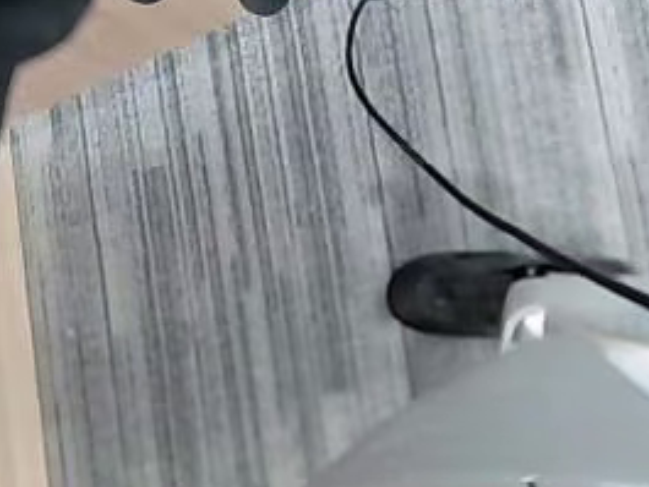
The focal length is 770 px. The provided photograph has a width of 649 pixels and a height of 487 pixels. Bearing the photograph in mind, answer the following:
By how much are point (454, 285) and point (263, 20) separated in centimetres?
26.5

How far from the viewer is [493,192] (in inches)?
23.56

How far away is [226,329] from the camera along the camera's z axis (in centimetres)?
65.1

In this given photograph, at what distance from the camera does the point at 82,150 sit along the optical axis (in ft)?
2.226

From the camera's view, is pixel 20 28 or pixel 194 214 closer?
pixel 20 28

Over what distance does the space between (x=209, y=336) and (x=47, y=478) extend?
0.639 ft

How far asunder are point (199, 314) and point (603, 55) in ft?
1.225

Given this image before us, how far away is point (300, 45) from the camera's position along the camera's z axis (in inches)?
24.83

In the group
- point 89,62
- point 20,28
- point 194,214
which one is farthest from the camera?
point 194,214

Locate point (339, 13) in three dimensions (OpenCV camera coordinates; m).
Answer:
(0.012, -0.188, 0.622)

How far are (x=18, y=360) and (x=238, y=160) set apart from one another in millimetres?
260

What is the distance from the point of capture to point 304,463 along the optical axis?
638 millimetres

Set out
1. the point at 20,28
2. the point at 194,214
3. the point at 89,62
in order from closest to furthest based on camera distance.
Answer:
1. the point at 20,28
2. the point at 89,62
3. the point at 194,214

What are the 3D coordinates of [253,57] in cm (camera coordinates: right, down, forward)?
(-6.0, -15.8, 63.9)

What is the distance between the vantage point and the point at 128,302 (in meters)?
0.671

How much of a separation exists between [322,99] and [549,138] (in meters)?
0.175

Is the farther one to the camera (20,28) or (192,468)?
(192,468)

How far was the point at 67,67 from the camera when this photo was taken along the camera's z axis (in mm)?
566

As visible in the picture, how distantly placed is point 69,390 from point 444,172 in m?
0.377

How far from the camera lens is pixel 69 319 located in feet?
2.243

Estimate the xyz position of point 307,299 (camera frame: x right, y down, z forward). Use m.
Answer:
(-0.016, 0.045, 0.635)

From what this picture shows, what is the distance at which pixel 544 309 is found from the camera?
0.391m

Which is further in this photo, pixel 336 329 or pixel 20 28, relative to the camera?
pixel 336 329
